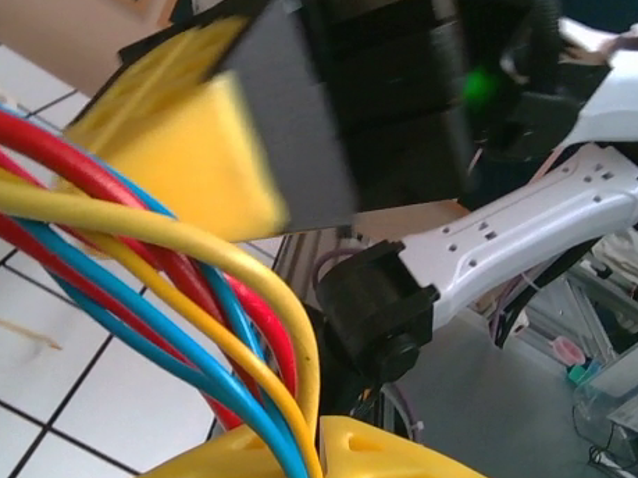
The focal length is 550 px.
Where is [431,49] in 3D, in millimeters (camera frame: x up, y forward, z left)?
(48, 140, -28)

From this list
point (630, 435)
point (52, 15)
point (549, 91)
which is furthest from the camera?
point (630, 435)

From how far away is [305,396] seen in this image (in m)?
0.076

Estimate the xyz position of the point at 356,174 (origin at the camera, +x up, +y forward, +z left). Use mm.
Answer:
(18, 159, -11)

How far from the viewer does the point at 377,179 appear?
0.158 meters

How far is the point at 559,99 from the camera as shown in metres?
0.247

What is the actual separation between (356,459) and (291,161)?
2.59 inches

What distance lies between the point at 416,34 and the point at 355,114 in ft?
0.085

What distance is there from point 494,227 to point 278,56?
1.093ft

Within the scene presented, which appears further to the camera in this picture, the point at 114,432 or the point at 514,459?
the point at 514,459

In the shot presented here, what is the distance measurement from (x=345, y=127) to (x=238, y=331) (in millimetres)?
96

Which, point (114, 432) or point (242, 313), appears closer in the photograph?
point (242, 313)

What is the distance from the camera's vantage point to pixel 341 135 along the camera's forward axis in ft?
0.511

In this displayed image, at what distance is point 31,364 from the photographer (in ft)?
1.180

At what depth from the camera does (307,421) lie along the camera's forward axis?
74 mm

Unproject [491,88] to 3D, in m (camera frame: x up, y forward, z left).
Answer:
(0.063, 0.235, -0.072)

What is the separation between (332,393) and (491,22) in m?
0.306

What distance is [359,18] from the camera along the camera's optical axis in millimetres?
149

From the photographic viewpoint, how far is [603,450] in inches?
26.35

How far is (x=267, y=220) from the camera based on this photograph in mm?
112

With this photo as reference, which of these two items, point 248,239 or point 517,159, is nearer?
point 248,239

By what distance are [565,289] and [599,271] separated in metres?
0.254

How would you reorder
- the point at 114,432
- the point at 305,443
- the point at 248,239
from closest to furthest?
the point at 305,443, the point at 248,239, the point at 114,432
